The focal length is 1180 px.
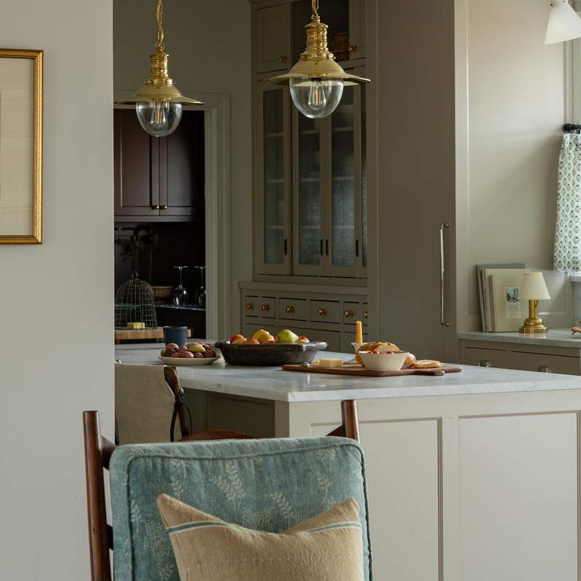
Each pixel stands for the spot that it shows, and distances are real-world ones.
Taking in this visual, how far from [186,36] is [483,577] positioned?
4.36 meters

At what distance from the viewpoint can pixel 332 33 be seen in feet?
21.2

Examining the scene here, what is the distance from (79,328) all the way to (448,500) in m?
1.27

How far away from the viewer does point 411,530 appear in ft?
11.1

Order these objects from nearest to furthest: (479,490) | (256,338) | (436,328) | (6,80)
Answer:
1. (6,80)
2. (479,490)
3. (256,338)
4. (436,328)

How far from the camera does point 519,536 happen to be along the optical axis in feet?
11.6

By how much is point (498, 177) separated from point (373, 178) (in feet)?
2.23

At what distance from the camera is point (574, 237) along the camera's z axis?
572 centimetres

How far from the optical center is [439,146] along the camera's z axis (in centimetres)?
563

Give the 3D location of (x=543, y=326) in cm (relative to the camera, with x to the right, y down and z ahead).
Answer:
(118, 17, 551)

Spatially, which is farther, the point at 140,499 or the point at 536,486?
the point at 536,486

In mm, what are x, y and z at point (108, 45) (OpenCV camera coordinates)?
(-426, -573, 2793)

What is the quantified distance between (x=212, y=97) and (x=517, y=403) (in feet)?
13.1

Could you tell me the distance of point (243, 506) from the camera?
2125 mm

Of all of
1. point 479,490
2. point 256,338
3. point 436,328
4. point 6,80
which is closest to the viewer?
point 6,80

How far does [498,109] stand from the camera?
565 cm

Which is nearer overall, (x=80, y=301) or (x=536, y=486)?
(x=80, y=301)

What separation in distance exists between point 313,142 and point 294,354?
9.06 ft

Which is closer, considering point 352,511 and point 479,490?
point 352,511

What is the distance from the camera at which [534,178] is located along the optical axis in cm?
578

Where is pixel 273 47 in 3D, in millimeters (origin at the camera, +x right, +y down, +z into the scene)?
(-97, -1409, 6910)

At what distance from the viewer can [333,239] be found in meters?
6.53

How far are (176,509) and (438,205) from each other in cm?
383
